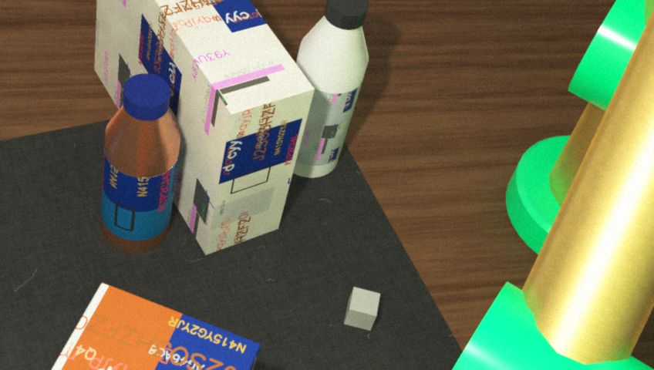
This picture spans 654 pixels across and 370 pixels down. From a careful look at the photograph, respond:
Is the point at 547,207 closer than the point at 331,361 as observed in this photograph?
No

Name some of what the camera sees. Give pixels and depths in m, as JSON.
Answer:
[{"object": "box", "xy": [214, 105], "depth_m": 0.708}]

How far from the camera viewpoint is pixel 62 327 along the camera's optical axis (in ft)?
2.46

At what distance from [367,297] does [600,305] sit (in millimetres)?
217

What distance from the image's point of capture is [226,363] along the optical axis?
57.4 centimetres

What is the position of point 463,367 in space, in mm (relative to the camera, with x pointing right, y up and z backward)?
(77, -103, -613)

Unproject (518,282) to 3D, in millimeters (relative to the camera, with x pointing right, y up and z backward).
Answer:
(150, -76, -849)

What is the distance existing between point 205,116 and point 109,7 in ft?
0.52

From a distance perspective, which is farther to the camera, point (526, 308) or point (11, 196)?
point (11, 196)

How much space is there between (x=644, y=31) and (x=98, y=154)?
0.43 meters

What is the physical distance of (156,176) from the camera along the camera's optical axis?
73.5 centimetres

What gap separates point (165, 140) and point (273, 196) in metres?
0.11

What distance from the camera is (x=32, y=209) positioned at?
80.5cm

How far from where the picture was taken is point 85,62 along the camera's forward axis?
0.91m

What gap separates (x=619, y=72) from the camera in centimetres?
73.9

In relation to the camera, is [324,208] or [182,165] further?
[324,208]

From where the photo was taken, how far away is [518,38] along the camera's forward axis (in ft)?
3.39

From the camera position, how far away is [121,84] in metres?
0.85
